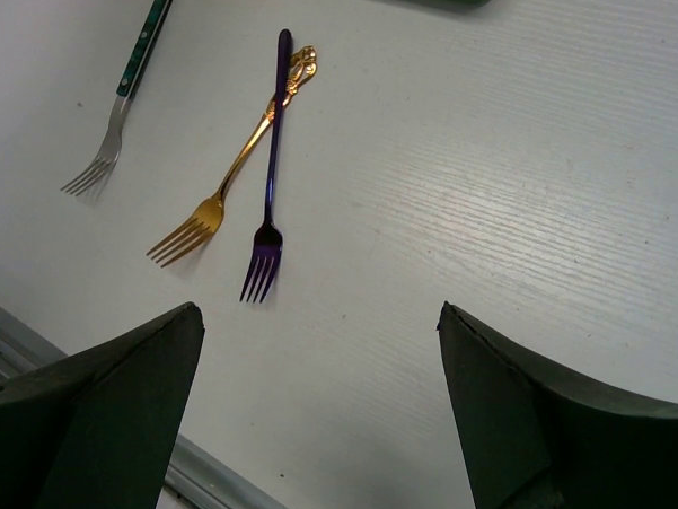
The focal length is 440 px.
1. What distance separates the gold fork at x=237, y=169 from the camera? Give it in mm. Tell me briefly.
Depth: 350 millimeters.
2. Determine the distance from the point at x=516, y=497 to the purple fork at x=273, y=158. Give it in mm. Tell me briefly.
Around 292 millimeters, point to point.
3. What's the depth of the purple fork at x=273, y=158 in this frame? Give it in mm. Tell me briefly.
Somewhere near 337 millimeters.
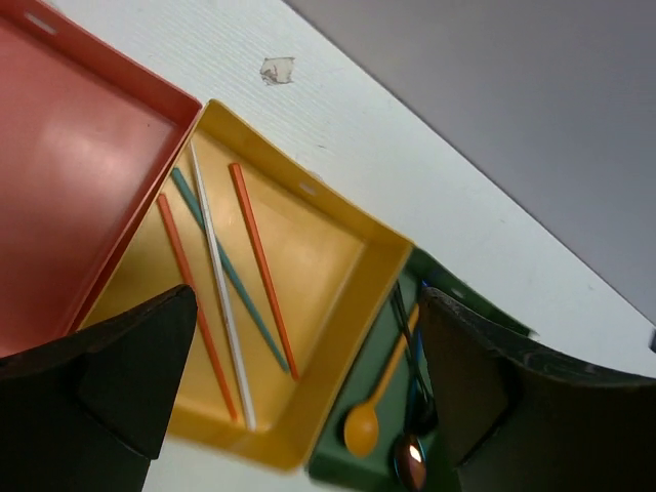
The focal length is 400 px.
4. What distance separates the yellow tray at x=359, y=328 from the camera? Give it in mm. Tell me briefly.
Depth: 320 millimeters.
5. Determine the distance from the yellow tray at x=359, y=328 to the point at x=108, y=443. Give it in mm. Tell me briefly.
Around 244 millimeters, point to point.
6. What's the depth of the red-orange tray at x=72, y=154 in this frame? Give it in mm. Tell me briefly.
Somewhere near 262 millimeters.
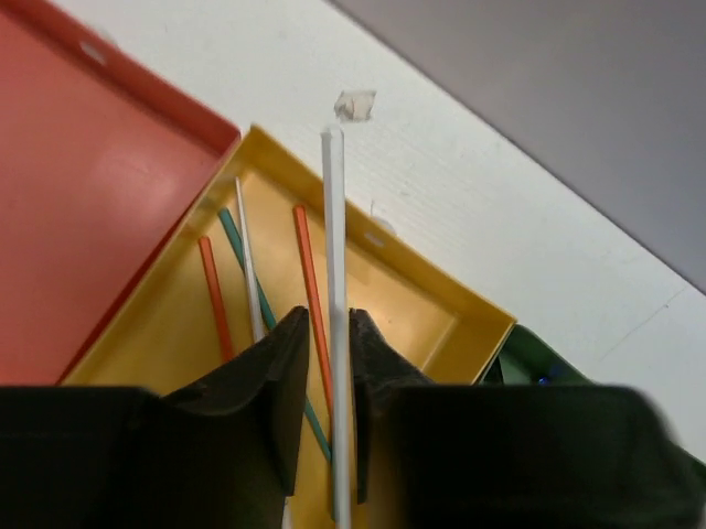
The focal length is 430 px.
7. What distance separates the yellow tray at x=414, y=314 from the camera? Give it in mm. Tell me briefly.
Depth: 302 millimeters.
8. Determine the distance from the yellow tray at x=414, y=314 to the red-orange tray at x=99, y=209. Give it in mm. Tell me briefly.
Around 212 millimeters, point to point.
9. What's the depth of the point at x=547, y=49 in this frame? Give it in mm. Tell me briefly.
Somewhere near 239 millimeters.
